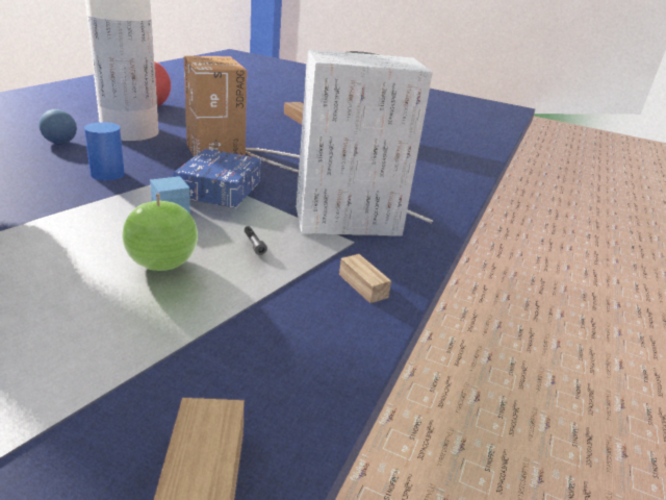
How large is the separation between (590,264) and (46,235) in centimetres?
225.8

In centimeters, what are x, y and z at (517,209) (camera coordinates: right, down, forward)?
(93.8, -20.4, 271.3)

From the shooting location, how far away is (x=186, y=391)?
1.113ft

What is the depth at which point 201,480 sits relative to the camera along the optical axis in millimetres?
254

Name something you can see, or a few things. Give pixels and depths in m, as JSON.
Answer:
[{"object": "cube", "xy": [171, 191], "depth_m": 0.521}, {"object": "box", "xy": [221, 177], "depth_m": 0.562}, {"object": "cylinder", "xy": [104, 151], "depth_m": 0.585}]

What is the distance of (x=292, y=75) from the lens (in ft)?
3.837

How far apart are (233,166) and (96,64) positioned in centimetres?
25.2

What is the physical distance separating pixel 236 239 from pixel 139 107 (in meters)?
0.309

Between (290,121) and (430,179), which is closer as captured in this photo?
(430,179)

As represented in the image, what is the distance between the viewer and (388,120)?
486 mm

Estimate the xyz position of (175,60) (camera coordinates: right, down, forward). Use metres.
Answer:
(-0.348, -0.417, 1.178)

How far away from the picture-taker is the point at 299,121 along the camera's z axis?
34.07 inches

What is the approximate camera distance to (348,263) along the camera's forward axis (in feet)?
1.519

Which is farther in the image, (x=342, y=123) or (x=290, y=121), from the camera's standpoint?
(x=290, y=121)

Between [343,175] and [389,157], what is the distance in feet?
0.152

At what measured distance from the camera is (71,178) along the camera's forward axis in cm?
59.6

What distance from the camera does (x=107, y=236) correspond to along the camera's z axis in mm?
491

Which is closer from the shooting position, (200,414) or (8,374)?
(200,414)
